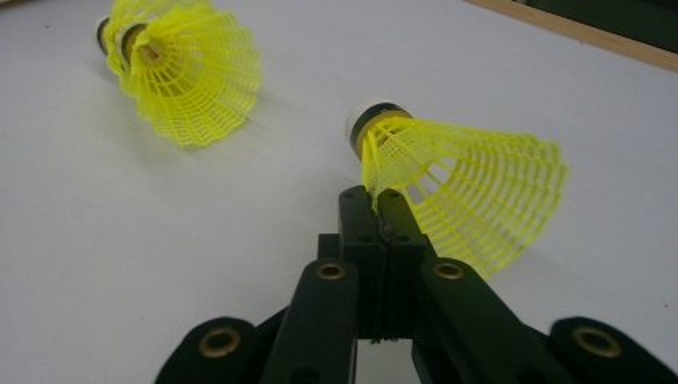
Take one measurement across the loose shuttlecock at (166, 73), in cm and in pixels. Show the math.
Real size ≈ 6.9 cm
Opposite edges: (115, 73), (259, 73)
Size in the image = 259 - 115 = 144 px
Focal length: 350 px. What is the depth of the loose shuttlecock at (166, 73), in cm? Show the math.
Distance = focal length * real size / size in the image = 350 * 6.9 / 144 = 16.8 cm
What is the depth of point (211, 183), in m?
0.166
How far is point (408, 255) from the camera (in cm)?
7.9
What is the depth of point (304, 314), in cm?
6.0
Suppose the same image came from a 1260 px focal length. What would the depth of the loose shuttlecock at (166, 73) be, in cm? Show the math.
Distance = focal length * real size / size in the image = 1260 * 6.9 / 144 = 60.4 cm
